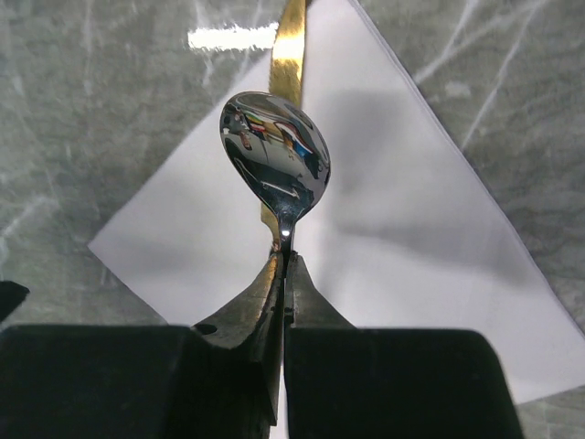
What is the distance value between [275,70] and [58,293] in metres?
0.251

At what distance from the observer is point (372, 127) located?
0.485 ft

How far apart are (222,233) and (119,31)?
11.1 centimetres

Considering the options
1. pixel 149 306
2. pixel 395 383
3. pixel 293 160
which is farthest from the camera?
pixel 149 306

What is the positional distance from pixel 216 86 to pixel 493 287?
0.155m

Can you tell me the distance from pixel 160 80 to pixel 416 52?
0.119 m

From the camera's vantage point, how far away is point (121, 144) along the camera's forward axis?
198 millimetres

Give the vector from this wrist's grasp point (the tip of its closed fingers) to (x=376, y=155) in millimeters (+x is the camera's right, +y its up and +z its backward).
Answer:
(38, 45, -3)

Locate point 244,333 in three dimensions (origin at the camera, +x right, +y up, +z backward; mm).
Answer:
(-11, -22, -70)

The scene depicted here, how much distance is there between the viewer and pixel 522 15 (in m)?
0.118

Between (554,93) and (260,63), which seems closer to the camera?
(554,93)

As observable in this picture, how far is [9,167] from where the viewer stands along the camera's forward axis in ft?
0.786

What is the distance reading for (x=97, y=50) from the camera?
0.590 ft

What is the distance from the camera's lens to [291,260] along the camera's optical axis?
136 mm

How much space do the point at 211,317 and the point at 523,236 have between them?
12.8cm

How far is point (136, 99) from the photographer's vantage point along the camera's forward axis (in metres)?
0.183

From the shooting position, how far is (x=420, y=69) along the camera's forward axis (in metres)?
0.135

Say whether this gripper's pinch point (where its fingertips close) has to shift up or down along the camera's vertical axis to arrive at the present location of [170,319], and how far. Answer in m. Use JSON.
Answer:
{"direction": "down", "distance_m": 0.051}

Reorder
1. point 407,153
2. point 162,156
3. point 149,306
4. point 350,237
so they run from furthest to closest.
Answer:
point 149,306
point 162,156
point 350,237
point 407,153

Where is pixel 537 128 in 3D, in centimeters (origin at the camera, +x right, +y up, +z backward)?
(8.6, 3.2, -12.9)

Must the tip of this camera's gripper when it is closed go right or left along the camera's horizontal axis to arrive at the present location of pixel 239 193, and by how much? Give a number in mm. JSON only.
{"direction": "left", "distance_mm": 25}

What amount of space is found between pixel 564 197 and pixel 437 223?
0.154 ft

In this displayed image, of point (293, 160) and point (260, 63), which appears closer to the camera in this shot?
point (293, 160)

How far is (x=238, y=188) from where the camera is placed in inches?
7.15

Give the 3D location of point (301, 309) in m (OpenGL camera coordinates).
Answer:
(0.000, -0.023, -0.088)

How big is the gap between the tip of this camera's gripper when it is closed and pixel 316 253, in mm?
34

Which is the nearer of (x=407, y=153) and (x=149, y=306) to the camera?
(x=407, y=153)
